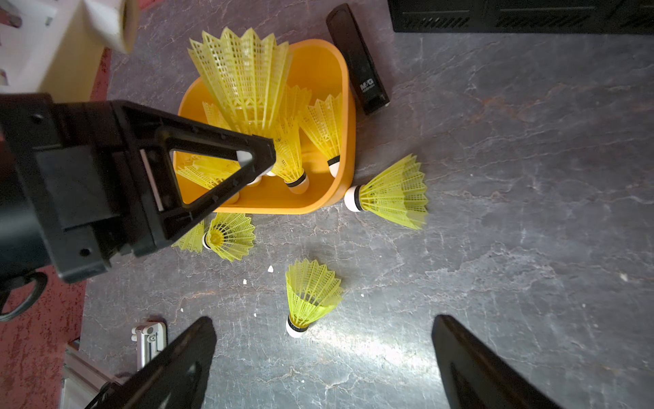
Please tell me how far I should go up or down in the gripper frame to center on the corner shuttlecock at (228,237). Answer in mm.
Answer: 109 down
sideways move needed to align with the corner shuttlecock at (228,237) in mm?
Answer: 141 left
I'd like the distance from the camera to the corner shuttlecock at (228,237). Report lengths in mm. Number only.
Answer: 338
